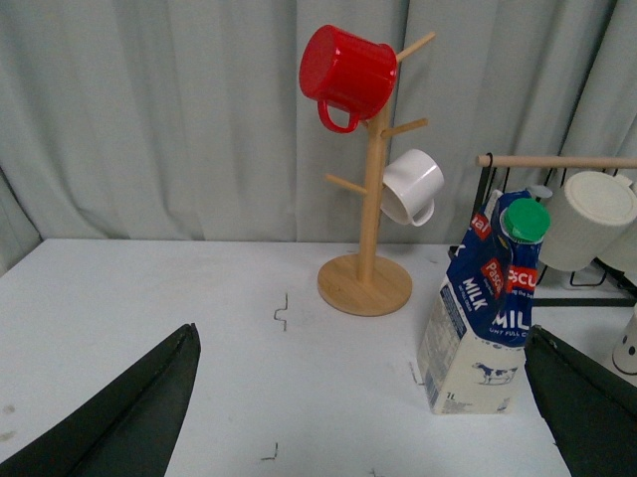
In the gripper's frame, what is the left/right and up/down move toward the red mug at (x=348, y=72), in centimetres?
The sideways and vertical offset from the gripper's axis to the red mug at (x=348, y=72) is 1.8 cm right and 2.8 cm up.
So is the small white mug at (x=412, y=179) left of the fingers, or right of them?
From what I can see, right.
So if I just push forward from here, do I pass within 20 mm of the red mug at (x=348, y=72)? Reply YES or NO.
NO
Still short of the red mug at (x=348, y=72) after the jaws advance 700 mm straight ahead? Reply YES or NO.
NO
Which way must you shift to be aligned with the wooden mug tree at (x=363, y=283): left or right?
The answer is right.
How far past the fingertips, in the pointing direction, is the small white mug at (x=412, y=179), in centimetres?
The small white mug at (x=412, y=179) is 35.3 cm ahead.
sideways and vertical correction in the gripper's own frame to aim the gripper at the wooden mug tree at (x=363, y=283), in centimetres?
The sideways and vertical offset from the gripper's axis to the wooden mug tree at (x=363, y=283) is 5.1 cm right and 23.2 cm down.
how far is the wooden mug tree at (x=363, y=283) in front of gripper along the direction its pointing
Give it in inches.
Approximately 13.5 in.
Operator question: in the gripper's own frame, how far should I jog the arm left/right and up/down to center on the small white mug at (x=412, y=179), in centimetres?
To line the gripper up with the small white mug at (x=412, y=179) in its own frame, it should move 9.9 cm right and 9.3 cm down.
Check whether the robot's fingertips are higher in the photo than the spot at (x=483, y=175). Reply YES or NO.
NO.
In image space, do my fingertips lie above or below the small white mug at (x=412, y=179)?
In the image, the fingertips are below the small white mug at (x=412, y=179).
